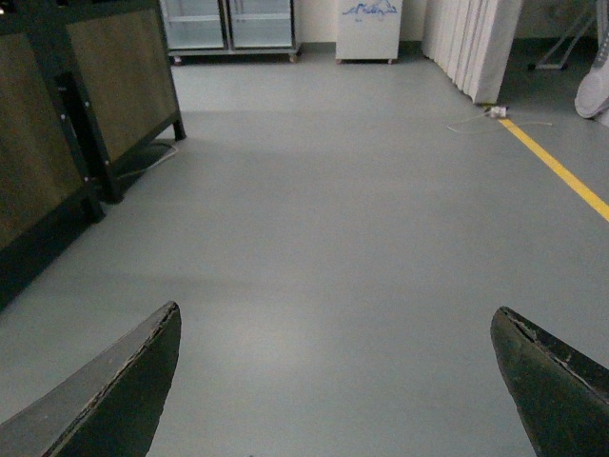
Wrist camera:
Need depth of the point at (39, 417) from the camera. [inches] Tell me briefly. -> It's roughly 2.4 in from the lens.
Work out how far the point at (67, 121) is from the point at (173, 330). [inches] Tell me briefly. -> About 48.9 in, straight-line.
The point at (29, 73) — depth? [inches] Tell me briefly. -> It's roughly 37.7 in from the lens.
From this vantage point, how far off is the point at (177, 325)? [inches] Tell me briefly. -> Its depth is about 3.7 in.
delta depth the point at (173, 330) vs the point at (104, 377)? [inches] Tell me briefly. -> My estimate is 0.9 in.
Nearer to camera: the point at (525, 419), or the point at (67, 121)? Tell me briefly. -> The point at (525, 419) is nearer the lens.
